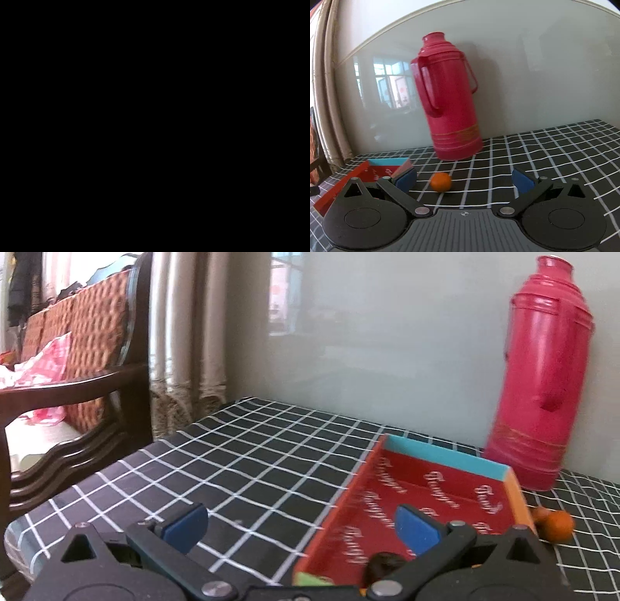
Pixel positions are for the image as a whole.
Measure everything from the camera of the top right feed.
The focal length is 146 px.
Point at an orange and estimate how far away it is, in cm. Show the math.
Location: (441, 182)
Edge pixels: (429, 182), (451, 182)
Size in the image = 451 - 429 = 22 px
True size: about 4.2 cm
Distance = focal length * true size / size in the image = 146 * 4.2 / 22 = 27.9 cm
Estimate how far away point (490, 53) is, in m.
0.427
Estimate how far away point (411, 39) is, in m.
0.450
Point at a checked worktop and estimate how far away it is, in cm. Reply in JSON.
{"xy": [552, 147], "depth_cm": 32.7}
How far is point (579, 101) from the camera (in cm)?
41.0
